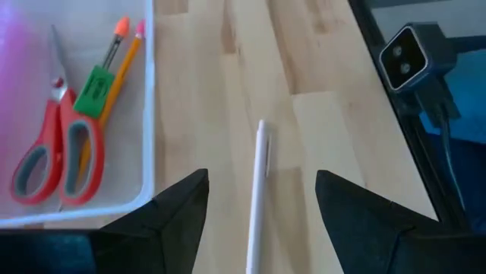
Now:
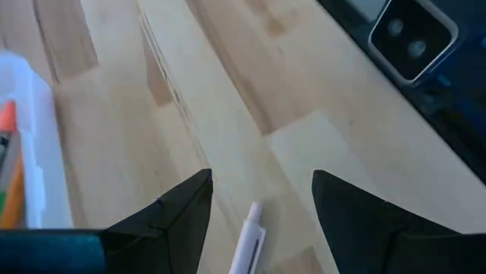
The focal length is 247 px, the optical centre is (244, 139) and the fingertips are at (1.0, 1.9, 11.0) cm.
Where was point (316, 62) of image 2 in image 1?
[340, 59]
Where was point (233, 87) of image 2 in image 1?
[279, 58]
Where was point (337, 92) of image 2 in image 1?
[347, 83]
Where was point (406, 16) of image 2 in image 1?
[406, 46]
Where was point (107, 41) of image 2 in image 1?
out of view
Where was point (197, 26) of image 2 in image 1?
[265, 7]
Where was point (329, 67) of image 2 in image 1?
[348, 65]
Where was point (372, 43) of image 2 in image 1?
[381, 58]
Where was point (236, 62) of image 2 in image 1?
[286, 42]
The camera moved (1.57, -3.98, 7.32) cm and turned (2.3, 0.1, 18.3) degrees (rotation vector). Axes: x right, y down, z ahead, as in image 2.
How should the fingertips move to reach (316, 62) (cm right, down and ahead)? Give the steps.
In image 1: (340, 59)
Lens distortion: small
Corrected for the turn = (340, 59) rotated by (-2.3, -0.1, -18.3) degrees = (310, 44)
Parallax in y = 44 - 62 = -18 px
Pixels from centre = 44 - 139 = -95 px
Depth = (focal length * move down - pixels from centre * move ahead) / parallax = (247 * (-3.98) - (-95) * 7.32) / (-18) = (-983.06 - (-695.4)) / (-18) = -287.66 / (-18) = 16.0 cm
Right of the camera = (x - centre x) * depth / focal length = (316 - 244) * 16.0 / 247 = 4.7 cm
Down from the camera = (y - centre y) * depth / focal length = (62 - 139) * 16.0 / 247 = -5.0 cm
From the fingertips = (right, down, depth) - fingertips = (4.7, -5.0, 16.0) - (1.0, 1.9, 11.0) = (3.7, -6.9, 5.0) cm
Between the fingers? no
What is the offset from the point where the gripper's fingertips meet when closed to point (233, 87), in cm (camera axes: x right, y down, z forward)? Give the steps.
In image 1: (279, 58)
Lens distortion: small
Corrected for the turn = (279, 58) rotated by (-2.3, -0.1, -18.3) degrees = (253, 62)
Parallax in y = 62 - 87 = -25 px
Pixels from centre = 62 - 139 = -77 px
Depth = (focal length * move down - pixels from centre * move ahead) / parallax = (247 * (-3.98) - (-77) * 7.32) / (-25) = (-983.06 - (-563.64)) / (-25) = -419.42 / (-25) = 16.8 cm
Right of the camera = (x - centre x) * depth / focal length = (233 - 244) * 16.8 / 247 = -0.7 cm
Down from the camera = (y - centre y) * depth / focal length = (87 - 139) * 16.8 / 247 = -3.5 cm
From the fingertips = (right, down, depth) - fingertips = (-0.7, -3.5, 16.8) - (1.0, 1.9, 11.0) = (-1.7, -5.4, 5.8) cm
Between the fingers? no
